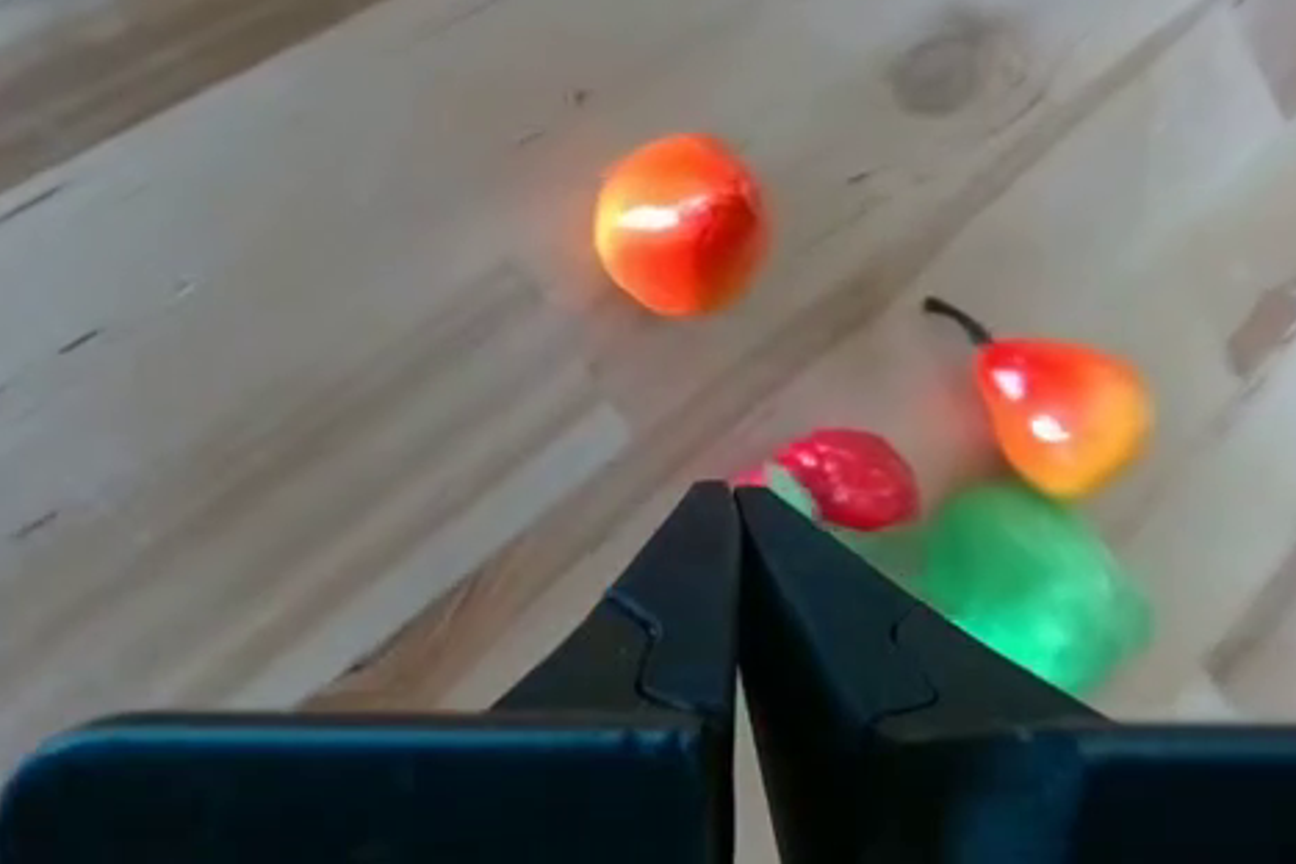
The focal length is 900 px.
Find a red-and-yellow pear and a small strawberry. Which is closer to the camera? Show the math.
Red-and-yellow pear: pixel (1059, 411), depth ≈ 17.4 cm
Small strawberry: pixel (848, 477), depth ≈ 14.9 cm
Depths: 14.9 < 17.4
Closer to the camera: small strawberry
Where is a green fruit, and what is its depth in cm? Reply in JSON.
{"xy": [1028, 580], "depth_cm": 17.2}
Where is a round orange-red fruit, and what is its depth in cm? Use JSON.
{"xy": [674, 220], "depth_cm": 14.4}
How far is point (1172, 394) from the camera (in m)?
0.22
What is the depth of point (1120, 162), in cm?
21.6
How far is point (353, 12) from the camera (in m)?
0.15
